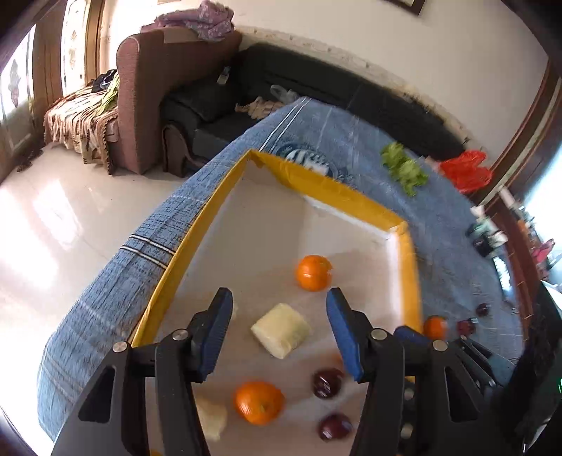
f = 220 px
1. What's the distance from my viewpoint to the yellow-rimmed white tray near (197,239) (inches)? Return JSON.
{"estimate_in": 6.9}
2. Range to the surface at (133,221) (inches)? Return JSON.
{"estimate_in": 39.8}
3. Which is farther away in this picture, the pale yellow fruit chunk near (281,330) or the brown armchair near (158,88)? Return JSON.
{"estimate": "brown armchair"}
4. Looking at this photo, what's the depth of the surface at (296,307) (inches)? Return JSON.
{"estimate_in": 7.5}
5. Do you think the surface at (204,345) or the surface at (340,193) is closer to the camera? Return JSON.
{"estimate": "surface at (204,345)"}
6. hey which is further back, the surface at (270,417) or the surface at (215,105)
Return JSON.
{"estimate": "surface at (215,105)"}
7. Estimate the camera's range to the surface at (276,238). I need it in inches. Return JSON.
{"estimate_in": 8.9}
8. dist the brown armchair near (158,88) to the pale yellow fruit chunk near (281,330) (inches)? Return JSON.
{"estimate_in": 49.8}
